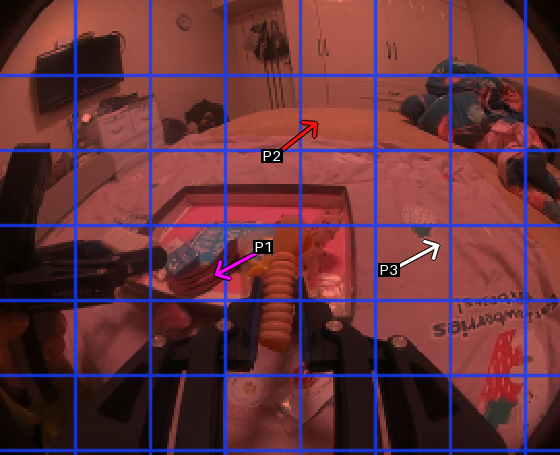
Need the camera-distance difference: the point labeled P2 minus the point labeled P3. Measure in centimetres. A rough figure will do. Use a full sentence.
Along the optical axis, the point labeled P2 is offset behind the point labeled P3 by 72 cm.

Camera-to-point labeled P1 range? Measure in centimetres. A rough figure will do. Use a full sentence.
Seen from the camera, the point labeled P1 lies at a depth of 25 cm.

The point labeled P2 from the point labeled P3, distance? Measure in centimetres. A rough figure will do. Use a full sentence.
The segment joining the point labeled P2 and the point labeled P3 has a length of 90 cm.

